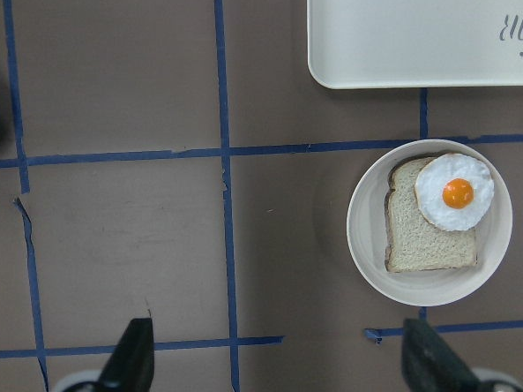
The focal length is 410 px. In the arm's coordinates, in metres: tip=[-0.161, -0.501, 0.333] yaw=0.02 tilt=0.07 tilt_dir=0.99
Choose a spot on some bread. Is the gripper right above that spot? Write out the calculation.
Bread: pixel (420, 246)
Spot straight below the gripper: (245, 213)
Gap right in the image ≈ 0.207 m
Gap up in the image ≈ -0.043 m
Image right, in the arm's axes = (cos(yaw), sin(yaw)) = (cos(0.02), sin(0.02)) = (1.000, 0.020)
Image up, in the arm's axes = (-sin(yaw), cos(yaw)) = (-0.020, 1.000)
Move = gap right × image right + gap up × image up = 0.207 × (1.000, 0.020) + (-0.043) × (-0.020, 1.000) = (0.208, -0.039) m
Goal = tip + move = (-0.161, -0.501) + (0.208, -0.039) = (0.047, -0.540) m
Distance to move = √(0.208² + (-0.039)²) = 0.212 m
Lined up (within 0.02 m)? 0.212 ≥ 0.02, so no
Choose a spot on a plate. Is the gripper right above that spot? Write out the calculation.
Plate: pixel (431, 288)
Spot straight below the gripper: (245, 213)
Gap right in the image ≈ 0.226 m
Gap up in the image ≈ -0.097 m
Image right, in the arm's axes = (cos(yaw), sin(yaw)) = (cos(0.02), sin(0.02)) = (1.000, 0.020)
Image up, in the arm's axes = (-sin(yaw), cos(yaw)) = (-0.020, 1.000)
Move = gap right × image right + gap up × image up = 0.226 × (1.000, 0.020) + (-0.097) × (-0.020, 1.000) = (0.228, -0.092) m
Goal = tip + move = (-0.161, -0.501) + (0.228, -0.092) = (0.067, -0.593) m
Distance to move = √(0.228² + (-0.092)²) = 0.246 m
Lined up (within 0.02 m)? 0.246 ≥ 0.02, so no
